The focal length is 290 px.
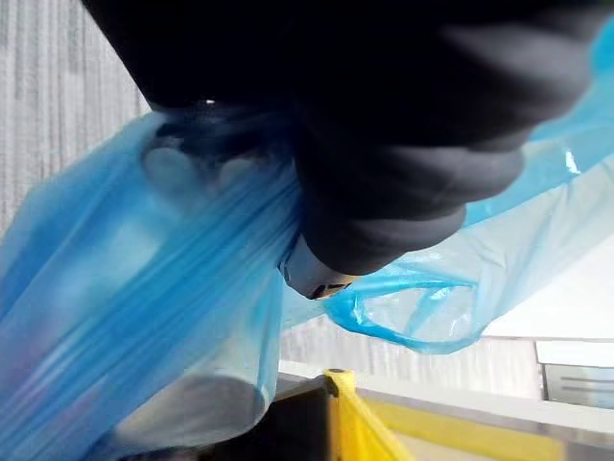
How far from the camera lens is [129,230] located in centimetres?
10.0

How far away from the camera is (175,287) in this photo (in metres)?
0.10

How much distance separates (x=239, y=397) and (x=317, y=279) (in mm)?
76

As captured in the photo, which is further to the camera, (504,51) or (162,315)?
(162,315)

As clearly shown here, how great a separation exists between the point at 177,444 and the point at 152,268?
87mm

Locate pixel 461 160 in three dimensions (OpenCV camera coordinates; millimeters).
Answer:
(27, -14, 52)

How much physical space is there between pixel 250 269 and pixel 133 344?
0.05 metres

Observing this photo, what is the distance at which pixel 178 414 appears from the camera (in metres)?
0.13

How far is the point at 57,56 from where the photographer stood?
0.56 m

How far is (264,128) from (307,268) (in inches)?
1.75

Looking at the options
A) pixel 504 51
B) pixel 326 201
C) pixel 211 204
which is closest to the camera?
pixel 504 51

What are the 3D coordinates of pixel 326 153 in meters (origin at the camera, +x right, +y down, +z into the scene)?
(0.003, -0.018, 0.060)

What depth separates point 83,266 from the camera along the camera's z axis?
0.10 m

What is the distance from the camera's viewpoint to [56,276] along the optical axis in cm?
10.1

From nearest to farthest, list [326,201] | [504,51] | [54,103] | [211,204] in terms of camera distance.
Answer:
[504,51]
[326,201]
[211,204]
[54,103]

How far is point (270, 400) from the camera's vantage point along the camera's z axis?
13.8 centimetres

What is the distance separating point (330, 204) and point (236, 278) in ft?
0.17

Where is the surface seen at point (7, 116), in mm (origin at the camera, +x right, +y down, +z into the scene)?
(-536, -216, 499)

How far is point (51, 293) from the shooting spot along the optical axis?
0.330 ft

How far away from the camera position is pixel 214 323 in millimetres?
111
